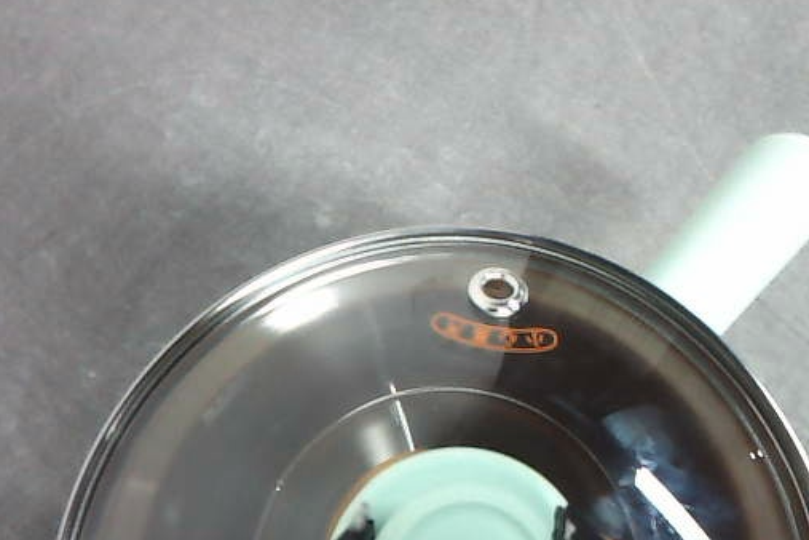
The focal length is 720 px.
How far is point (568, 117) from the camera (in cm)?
34.7
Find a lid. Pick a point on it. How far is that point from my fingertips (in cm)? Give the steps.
Where the fingertips would meet: pixel (471, 537), depth ≈ 12.3 cm
Lid: pixel (316, 390), depth ≈ 17.0 cm
Ahead = object depth − fingertip depth = 17.0 − 12.3 = 4.7 cm
Right of the fingertips ≈ -3.6 cm
Down from the fingertips ≈ -2.3 cm
Distance = √(ahead² + right² + down²) = √(4.7² + (-3.6)² + (-2.3)²) = 6.4 cm
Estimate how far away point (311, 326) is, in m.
0.166
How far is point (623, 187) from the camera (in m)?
0.338
